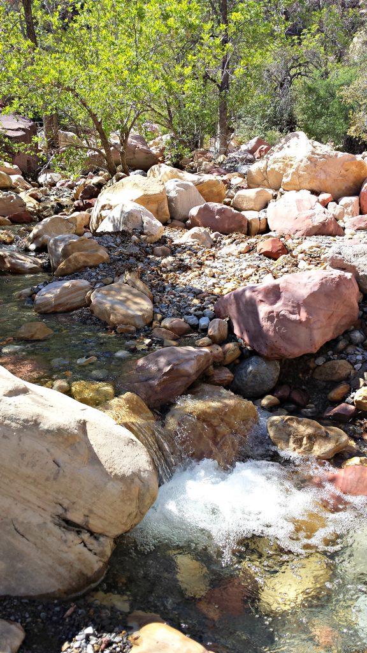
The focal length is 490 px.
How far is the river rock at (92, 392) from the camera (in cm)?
412.1
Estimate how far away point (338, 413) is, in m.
4.484
